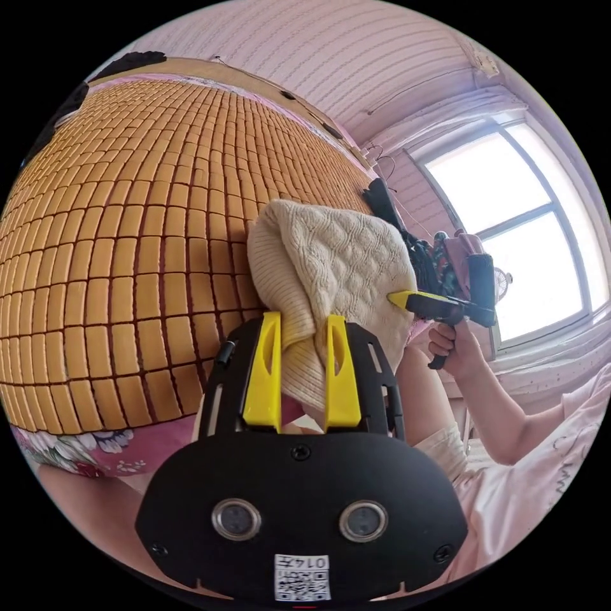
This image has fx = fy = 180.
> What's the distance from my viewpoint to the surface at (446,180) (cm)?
Its depth is about 123.3cm.
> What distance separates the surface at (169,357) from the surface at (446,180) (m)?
Roughly 2.391m in a straight line.
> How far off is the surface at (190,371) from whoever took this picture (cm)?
Estimated at 13.0cm.
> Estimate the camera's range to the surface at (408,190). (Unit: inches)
Around 55.9in.
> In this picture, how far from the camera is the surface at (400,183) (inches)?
It's roughly 57.5in from the lens.
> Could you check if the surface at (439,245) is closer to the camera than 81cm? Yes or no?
Yes.
